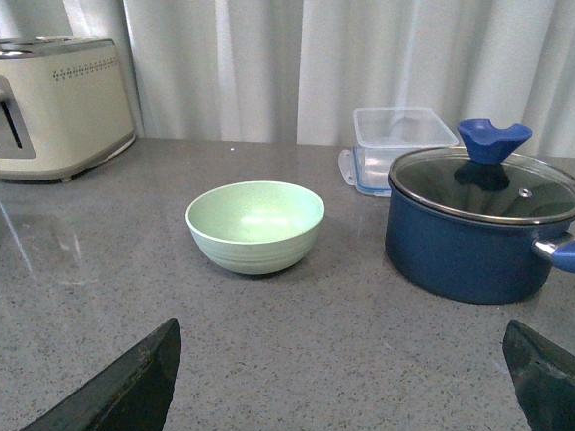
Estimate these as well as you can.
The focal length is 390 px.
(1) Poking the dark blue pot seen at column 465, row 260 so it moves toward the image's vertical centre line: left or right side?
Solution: right
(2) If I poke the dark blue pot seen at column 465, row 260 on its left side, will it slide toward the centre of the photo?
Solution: no
